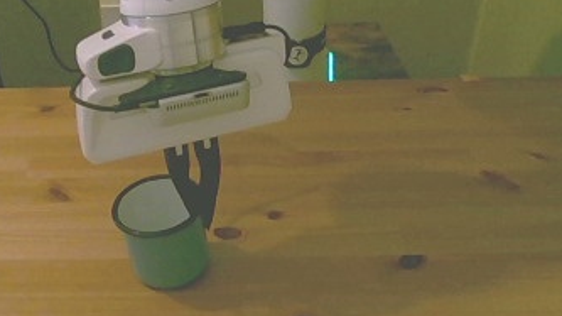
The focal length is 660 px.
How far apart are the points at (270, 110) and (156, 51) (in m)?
0.134
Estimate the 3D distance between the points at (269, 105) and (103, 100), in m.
0.155
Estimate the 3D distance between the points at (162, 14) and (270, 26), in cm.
11.2
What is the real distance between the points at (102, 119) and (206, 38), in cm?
11.5
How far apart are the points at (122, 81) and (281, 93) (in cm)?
15.2
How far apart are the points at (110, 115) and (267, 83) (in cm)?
14.7
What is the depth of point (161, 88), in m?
0.583
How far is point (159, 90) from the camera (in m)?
0.583
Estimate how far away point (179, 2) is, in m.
0.534
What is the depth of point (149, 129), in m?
0.590
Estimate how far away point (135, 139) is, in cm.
59.0
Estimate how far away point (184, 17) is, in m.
0.538
